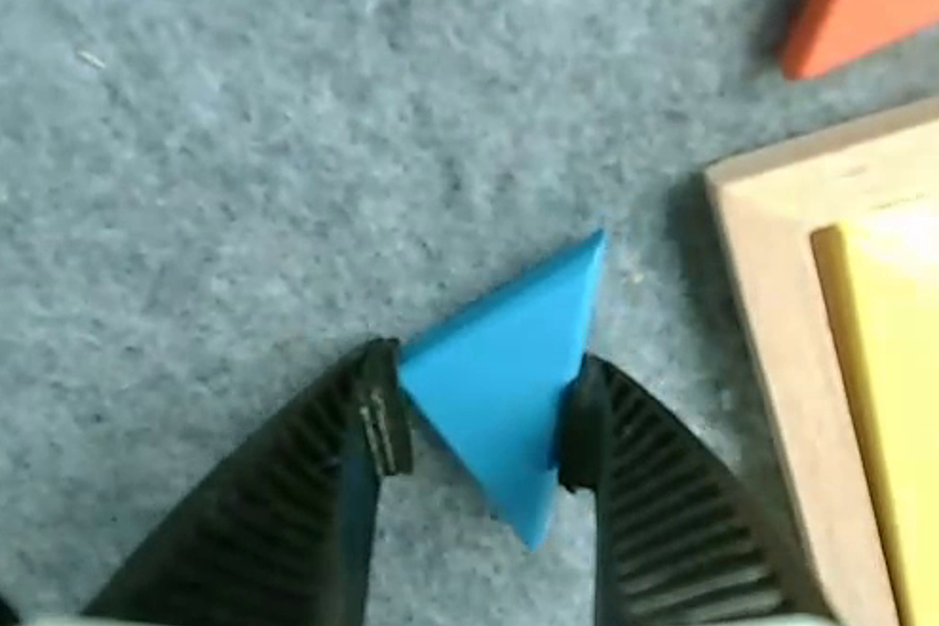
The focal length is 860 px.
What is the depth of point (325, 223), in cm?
11.2
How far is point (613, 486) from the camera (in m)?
0.094
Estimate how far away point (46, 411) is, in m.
0.122
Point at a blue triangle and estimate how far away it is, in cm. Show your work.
Position in the image: (487, 377)
Endpoints: (404, 356), (564, 389)
Apparent size = √((564 − 404)² + (389 − 356)²) = 163 px
Real size ≈ 2.1 cm
Depth = focal length × real size / apparent size = 860 × 2.1 / 163 = 11.1 cm
